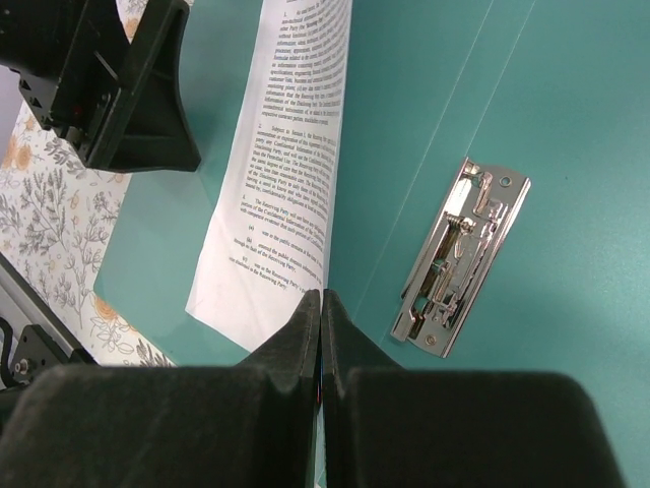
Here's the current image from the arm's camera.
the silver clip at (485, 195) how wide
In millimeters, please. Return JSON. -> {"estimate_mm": 33}
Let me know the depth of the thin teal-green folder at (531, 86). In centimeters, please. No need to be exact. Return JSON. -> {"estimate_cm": 19}
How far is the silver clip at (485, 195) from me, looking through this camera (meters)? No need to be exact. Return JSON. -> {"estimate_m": 0.20}
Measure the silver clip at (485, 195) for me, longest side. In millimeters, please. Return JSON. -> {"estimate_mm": 99}
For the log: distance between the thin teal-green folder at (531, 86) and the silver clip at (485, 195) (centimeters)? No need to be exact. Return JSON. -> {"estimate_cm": 6}
